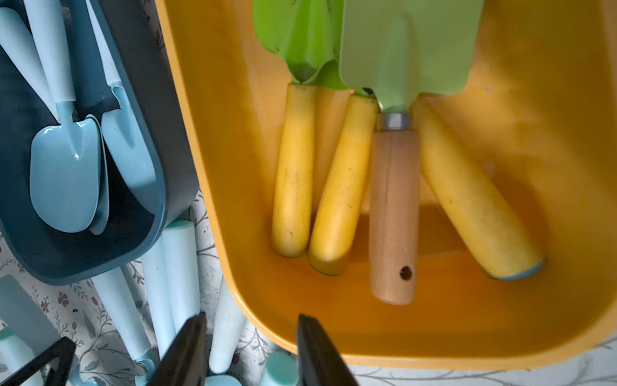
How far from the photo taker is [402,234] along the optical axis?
152 mm

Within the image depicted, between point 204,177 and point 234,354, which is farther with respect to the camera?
point 234,354

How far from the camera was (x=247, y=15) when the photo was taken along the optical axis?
18.0 cm

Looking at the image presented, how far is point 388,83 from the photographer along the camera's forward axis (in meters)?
0.149

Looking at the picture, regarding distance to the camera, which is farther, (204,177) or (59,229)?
(59,229)

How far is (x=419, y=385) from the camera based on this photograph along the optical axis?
222 millimetres

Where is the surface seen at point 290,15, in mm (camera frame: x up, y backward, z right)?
(88, -149, -10)

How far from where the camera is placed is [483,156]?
0.180 m

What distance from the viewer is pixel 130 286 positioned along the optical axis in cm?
25.2

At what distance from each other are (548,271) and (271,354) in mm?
177

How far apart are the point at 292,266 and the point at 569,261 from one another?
0.416 ft

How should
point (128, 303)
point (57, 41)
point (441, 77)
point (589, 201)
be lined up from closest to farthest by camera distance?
point (589, 201) → point (441, 77) → point (57, 41) → point (128, 303)

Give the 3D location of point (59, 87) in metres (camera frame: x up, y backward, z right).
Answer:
(0.078, -0.194, -0.197)

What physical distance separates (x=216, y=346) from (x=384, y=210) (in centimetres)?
16.3

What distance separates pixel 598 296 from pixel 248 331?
199 mm

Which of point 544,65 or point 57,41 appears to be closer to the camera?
point 544,65

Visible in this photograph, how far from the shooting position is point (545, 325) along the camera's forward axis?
142 mm

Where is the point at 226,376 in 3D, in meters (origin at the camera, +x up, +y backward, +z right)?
(-0.133, -0.233, -0.066)

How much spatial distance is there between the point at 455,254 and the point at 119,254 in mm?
206

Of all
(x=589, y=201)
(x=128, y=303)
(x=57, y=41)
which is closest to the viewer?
(x=589, y=201)

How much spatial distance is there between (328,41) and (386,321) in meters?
0.138

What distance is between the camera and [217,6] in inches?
6.66

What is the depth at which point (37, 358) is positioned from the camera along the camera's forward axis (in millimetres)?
213
